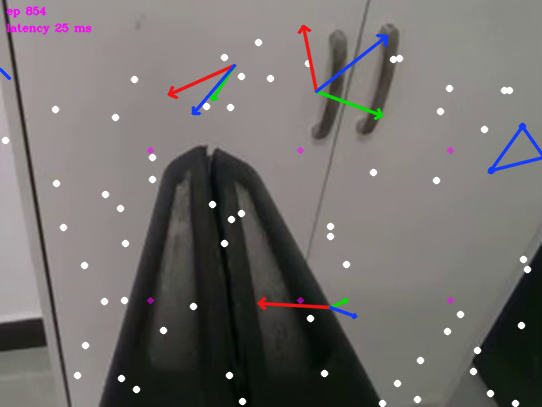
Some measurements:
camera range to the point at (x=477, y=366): 1028 millimeters.
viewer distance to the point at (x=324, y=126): 474 millimeters.
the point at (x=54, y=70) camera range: 374 millimeters.
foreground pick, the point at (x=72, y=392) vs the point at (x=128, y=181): The point at (x=128, y=181).
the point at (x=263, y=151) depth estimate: 480 millimeters.
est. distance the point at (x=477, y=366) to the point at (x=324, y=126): 680 millimeters.
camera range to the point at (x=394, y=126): 504 millimeters.
